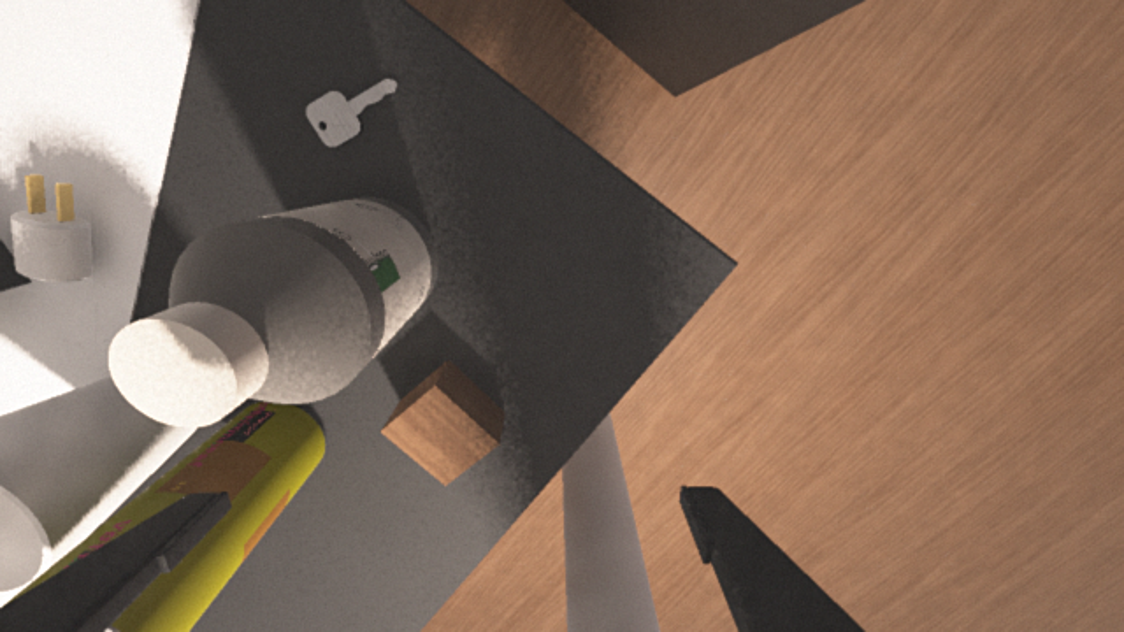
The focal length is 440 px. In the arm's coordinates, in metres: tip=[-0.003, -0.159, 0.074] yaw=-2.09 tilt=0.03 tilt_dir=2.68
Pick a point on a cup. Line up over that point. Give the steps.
Cup: pixel (71, 473)
Where the gripper would land: (513, 297)
Error right in the image: about -0.182 m
Error up in the image: about -0.054 m
Image right, in the arm's axes = (cos(yaw), sin(yaw)) = (cos(-2.09), sin(-2.09)) = (-0.496, -0.868)
Image up, in the arm's axes = (-sin(yaw), cos(yaw)) = (0.868, -0.496)
Move = error right * image right + error up * image up = -0.182 * (-0.496, -0.868) + (-0.054) * (0.868, -0.496) = (0.043, 0.185) m
New position = tip + move = (-0.003, -0.159) + (0.043, 0.185) = (0.040, 0.026) m
Distance to move = sqrt(0.043^2 + 0.185^2) = 0.190 m
Lined up to begin with (within 0.02 m)? 0.190 >= 0.02, so no
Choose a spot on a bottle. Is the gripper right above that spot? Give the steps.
Bottle: pixel (276, 309)
Where the gripper would land: (513, 297)
Error right in the image: about -0.057 m
Error up in the image: about 0.032 m (measured parallel to the ground, though from here the point appears below the landing spot)
Image right, in the arm's axes = (cos(yaw), sin(yaw)) = (cos(-2.09), sin(-2.09)) = (-0.496, -0.868)
Image up, in the arm's axes = (-sin(yaw), cos(yaw)) = (0.868, -0.496)
Move = error right * image right + error up * image up = -0.057 * (-0.496, -0.868) + 0.032 * (0.868, -0.496) = (0.056, 0.034) m
New position = tip + move = (-0.003, -0.159) + (0.056, 0.034) = (0.053, -0.125) m
Distance to move = sqrt(0.056^2 + 0.034^2) = 0.066 m
Lined up (within 0.02 m)? 0.066 >= 0.02, so no
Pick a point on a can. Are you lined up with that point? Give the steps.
Can: pixel (257, 488)
Where the gripper would land: (513, 297)
Error right in the image: about -0.120 m
Error up in the image: about -0.077 m
Image right, in the arm's axes = (cos(yaw), sin(yaw)) = (cos(-2.09), sin(-2.09)) = (-0.496, -0.868)
Image up, in the arm's axes = (-sin(yaw), cos(yaw)) = (0.868, -0.496)
Move = error right * image right + error up * image up = -0.120 * (-0.496, -0.868) + (-0.077) * (0.868, -0.496) = (-0.007, 0.142) m
New position = tip + move = (-0.003, -0.159) + (-0.007, 0.142) = (-0.010, -0.017) m
Distance to move = sqrt((-0.007)^2 + 0.142^2) = 0.142 m
Lined up (within 0.02 m)? 0.142 >= 0.02, so no
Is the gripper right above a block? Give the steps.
Block: pixel (446, 423)
Where the gripper would land: (513, 297)
Error right in the image: about -0.035 m
Error up in the image: about -0.060 m
Image right, in the arm's axes = (cos(yaw), sin(yaw)) = (cos(-2.09), sin(-2.09)) = (-0.496, -0.868)
Image up, in the arm's axes = (-sin(yaw), cos(yaw)) = (0.868, -0.496)
Move = error right * image right + error up * image up = -0.035 * (-0.496, -0.868) + (-0.060) * (0.868, -0.496) = (-0.035, 0.060) m
New position = tip + move = (-0.003, -0.159) + (-0.035, 0.060) = (-0.038, -0.099) m
Distance to move = sqrt((-0.035)^2 + 0.060^2) = 0.069 m
Lined up (within 0.02 m)? 0.069 >= 0.02, so no
